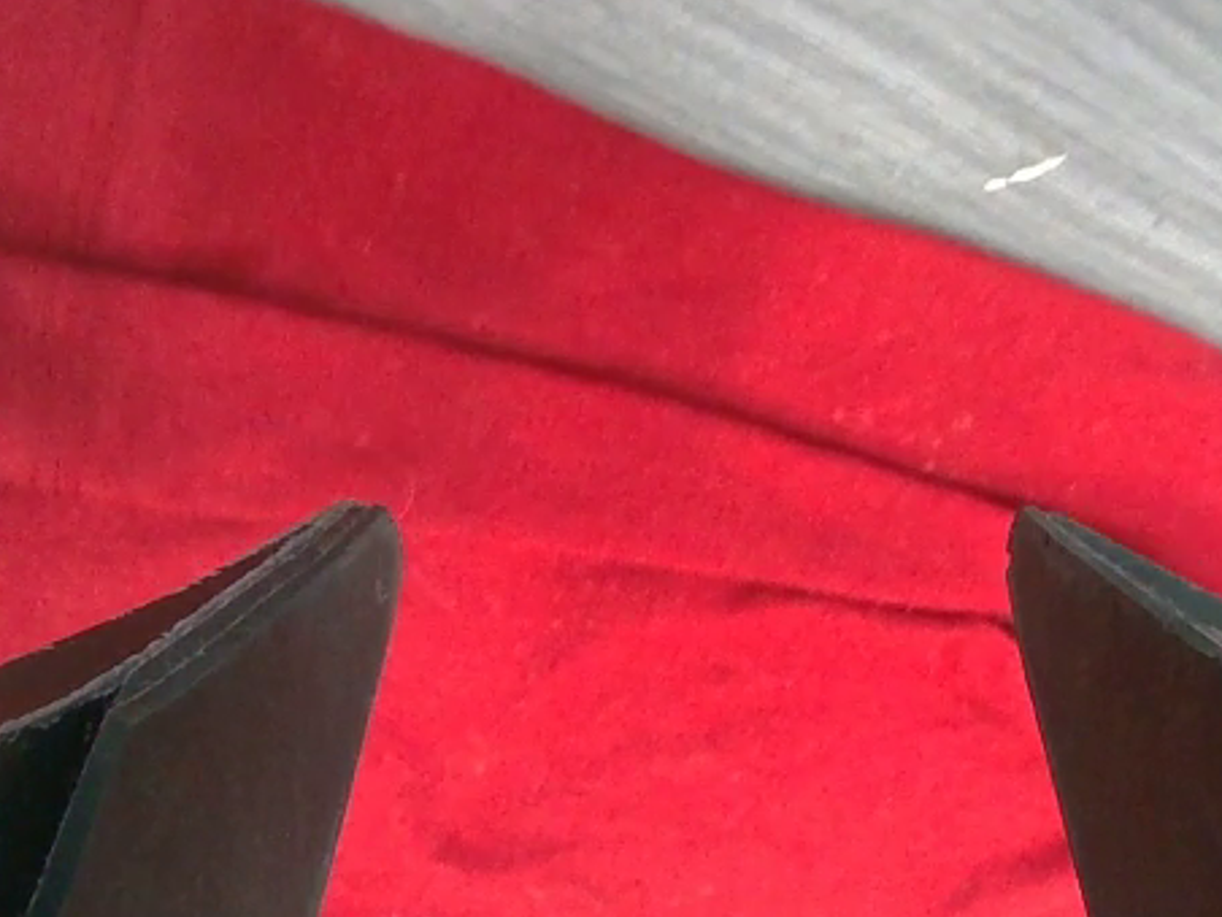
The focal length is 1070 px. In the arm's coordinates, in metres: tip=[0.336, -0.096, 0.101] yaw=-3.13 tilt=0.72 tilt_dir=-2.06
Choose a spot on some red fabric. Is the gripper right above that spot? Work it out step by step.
Red fabric: pixel (239, 258)
Where the gripper would land: (556, 396)
Gap right in the picture ≈ -0.057 m
Gap up in the picture ≈ 0.031 m
Picture right, in the arm's axes = (cos(yaw), sin(yaw)) = (cos(-3.13), sin(-3.13)) = (-1.000, -0.012)
Picture up, in the arm's axes = (-sin(yaw), cos(yaw)) = (0.012, -1.000)
Move = gap right * picture right + gap up * picture up = -0.057 * (-1.000, -0.012) + 0.031 * (0.012, -1.000) = (0.057, -0.030) m
Target = tip + move = (0.336, -0.096) + (0.057, -0.030) = (0.393, -0.126) m
Length of the move = sqrt(0.057^2 + (-0.030)^2) = 0.064 m
Lined up (within 0.02 m)? 0.064 >= 0.02, so no
